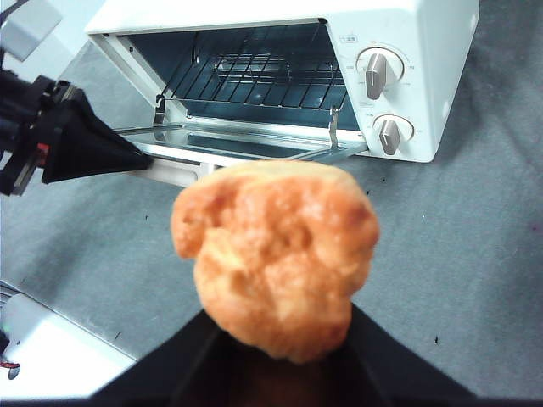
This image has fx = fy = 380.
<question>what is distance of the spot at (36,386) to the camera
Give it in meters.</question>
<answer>Approximately 0.454m</answer>
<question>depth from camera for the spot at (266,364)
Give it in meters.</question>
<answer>Approximately 0.091m</answer>
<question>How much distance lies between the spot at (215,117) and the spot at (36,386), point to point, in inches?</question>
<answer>Approximately 15.5in</answer>
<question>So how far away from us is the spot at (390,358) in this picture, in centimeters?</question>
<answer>Approximately 7.7cm</answer>
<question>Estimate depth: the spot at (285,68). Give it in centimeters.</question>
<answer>Approximately 52.7cm</answer>
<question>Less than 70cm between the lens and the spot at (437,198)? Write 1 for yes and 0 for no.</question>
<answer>1</answer>
